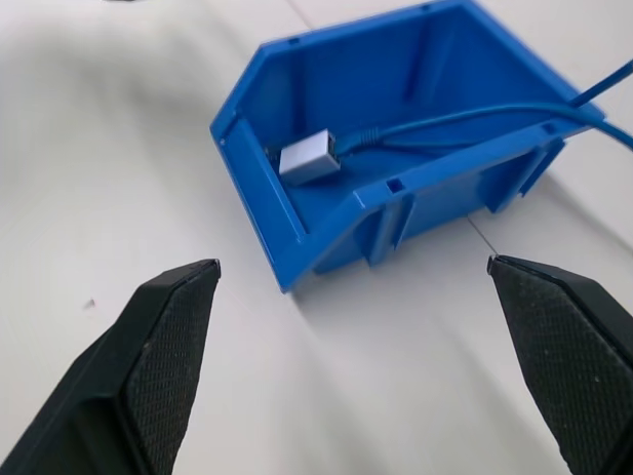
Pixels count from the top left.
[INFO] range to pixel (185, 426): 7.8 centimetres
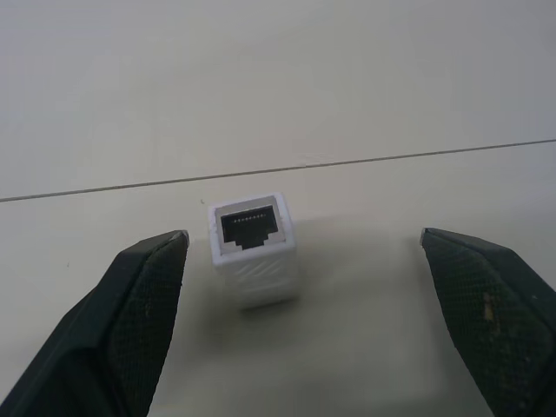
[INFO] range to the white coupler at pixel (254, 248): 8.7 centimetres
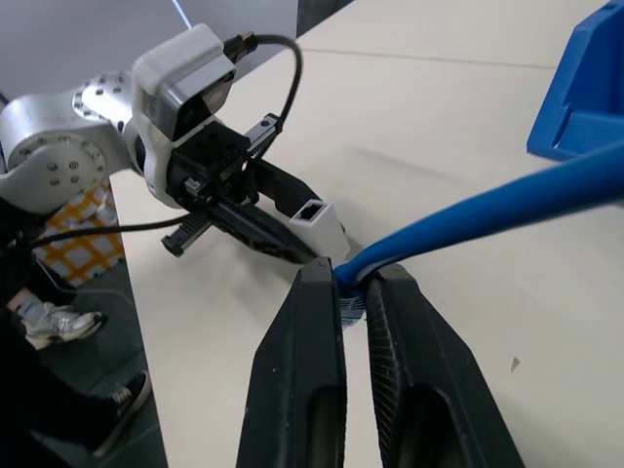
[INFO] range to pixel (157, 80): 16.4 centimetres
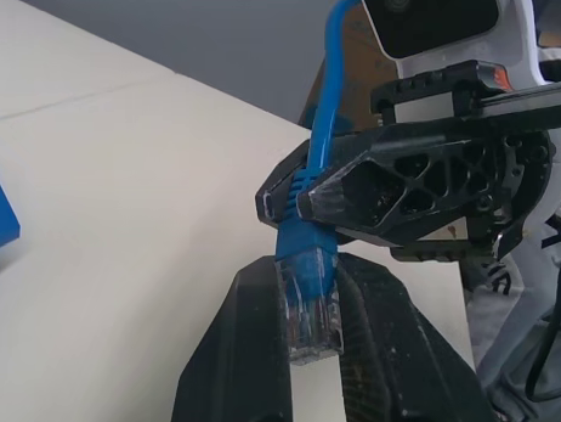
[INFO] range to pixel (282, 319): 7.2 centimetres
